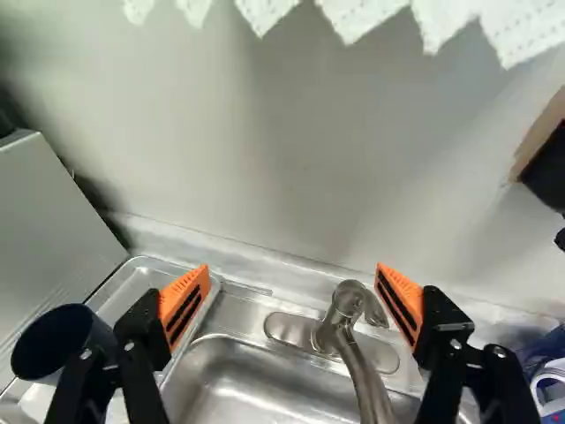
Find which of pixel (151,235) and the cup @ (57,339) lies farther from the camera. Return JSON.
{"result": "pixel (151,235)"}
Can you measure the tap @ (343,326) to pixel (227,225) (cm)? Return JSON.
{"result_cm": 28.4}
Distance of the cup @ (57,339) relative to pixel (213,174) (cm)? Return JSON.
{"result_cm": 31.4}
